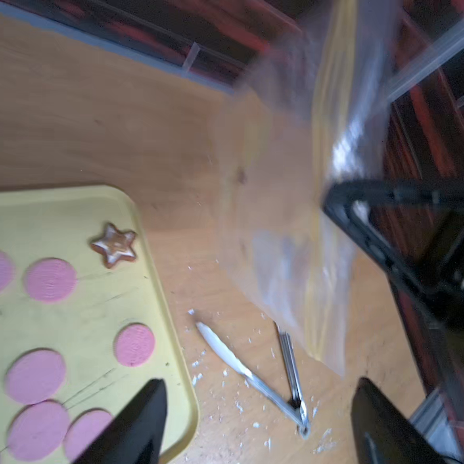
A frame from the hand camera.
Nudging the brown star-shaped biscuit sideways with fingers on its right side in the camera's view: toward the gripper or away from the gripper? Away from the gripper.
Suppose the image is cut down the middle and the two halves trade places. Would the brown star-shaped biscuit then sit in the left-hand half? No.
